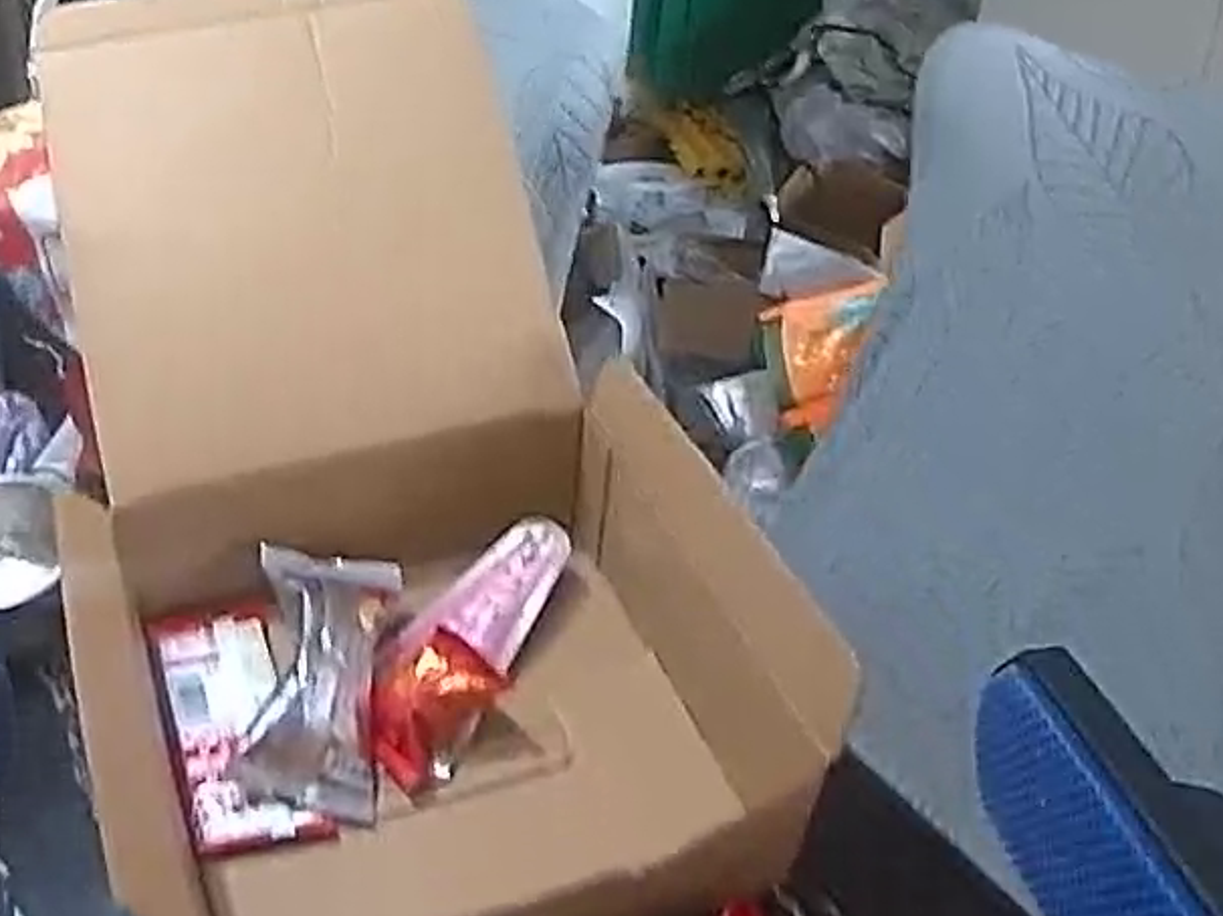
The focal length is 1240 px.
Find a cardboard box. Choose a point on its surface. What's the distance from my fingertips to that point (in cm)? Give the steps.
Where the fingertips would meet: pixel (480, 621), depth ≈ 13.1 cm
Cardboard box: pixel (313, 311), depth ≈ 57.4 cm
Ahead = object depth − fingertip depth = 57.4 − 13.1 = 44.3 cm
Right of the fingertips ≈ -7.8 cm
Down from the fingertips ≈ -2.9 cm
Total distance = √(ahead² + right² + down²) = √(44.3² + (-7.8)² + (-2.9)²) = 45.1 cm
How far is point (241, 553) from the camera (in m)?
0.57
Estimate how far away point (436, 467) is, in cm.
58.5
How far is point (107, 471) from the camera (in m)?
0.53
